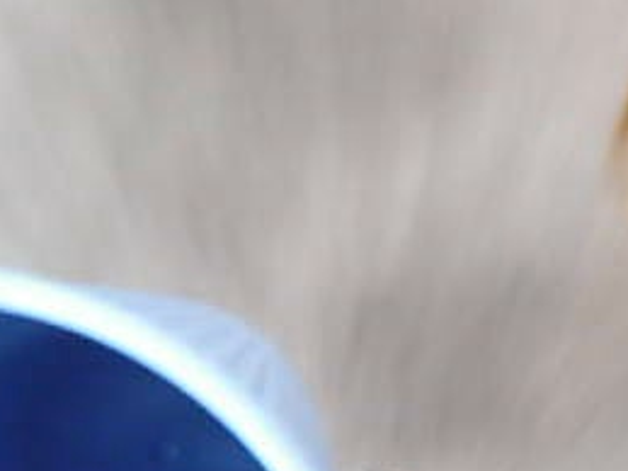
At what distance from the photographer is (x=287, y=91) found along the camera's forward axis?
27.4cm

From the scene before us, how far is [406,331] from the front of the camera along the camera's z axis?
0.257 metres

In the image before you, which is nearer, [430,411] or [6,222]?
[430,411]

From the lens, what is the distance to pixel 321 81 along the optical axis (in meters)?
0.272

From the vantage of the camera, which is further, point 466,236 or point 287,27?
point 287,27

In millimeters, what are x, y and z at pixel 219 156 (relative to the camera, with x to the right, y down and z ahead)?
(-24, -20, 277)

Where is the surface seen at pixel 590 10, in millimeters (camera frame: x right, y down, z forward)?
(64, -52, 255)

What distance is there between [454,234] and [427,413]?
4.3 cm

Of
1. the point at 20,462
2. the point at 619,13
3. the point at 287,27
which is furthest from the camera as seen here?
the point at 287,27

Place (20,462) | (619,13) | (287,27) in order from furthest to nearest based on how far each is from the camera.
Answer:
(287,27) → (619,13) → (20,462)

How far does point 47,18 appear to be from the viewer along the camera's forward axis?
0.296 meters

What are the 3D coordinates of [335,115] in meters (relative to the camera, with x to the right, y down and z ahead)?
(0.005, -0.029, 0.270)

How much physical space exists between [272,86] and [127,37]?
0.043 meters

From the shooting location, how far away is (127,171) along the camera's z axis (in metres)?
0.284

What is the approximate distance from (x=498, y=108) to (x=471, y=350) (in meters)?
0.058

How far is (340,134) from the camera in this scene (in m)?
0.269

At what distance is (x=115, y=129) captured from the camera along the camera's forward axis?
286mm

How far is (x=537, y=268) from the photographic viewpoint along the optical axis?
0.250m

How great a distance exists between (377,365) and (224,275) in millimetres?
45

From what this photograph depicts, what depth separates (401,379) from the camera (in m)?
0.256

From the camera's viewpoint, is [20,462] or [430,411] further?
[430,411]

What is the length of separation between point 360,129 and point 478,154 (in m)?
0.030

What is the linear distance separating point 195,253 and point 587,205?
0.318 ft
